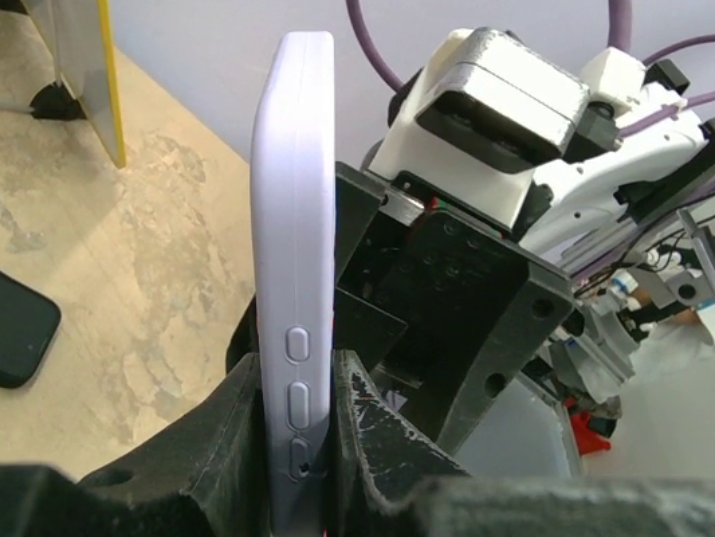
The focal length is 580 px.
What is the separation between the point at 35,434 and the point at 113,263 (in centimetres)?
17.2

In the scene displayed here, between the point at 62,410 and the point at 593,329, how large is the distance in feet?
4.315

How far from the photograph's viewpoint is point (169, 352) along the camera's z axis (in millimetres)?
479

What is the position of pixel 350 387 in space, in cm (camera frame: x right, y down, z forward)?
(-0.1, 2.3, 11.2)

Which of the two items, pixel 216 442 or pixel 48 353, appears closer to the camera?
pixel 216 442

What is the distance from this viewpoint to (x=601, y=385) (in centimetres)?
154.7

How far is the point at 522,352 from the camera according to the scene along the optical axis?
0.690 ft

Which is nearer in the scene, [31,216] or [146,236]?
[31,216]

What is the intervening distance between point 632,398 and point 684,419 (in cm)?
30.0

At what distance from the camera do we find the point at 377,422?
9.4 cm

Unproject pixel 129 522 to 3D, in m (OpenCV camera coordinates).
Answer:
(-0.018, 0.019, 0.043)

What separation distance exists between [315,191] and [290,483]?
0.057 metres

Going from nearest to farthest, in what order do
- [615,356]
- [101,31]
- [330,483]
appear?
[330,483] → [101,31] → [615,356]

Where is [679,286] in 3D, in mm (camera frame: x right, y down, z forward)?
(489, 28, 893)

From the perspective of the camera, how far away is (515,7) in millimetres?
667

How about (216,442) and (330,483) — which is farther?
(330,483)

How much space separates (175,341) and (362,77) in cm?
41.7

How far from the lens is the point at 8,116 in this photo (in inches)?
19.57

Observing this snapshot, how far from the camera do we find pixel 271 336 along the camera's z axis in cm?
9.4

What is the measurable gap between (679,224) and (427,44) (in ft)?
1.349

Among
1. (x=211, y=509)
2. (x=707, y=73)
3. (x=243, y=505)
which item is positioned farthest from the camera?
(x=707, y=73)

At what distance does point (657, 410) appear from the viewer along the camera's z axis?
9.929ft

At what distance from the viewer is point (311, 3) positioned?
0.683 metres
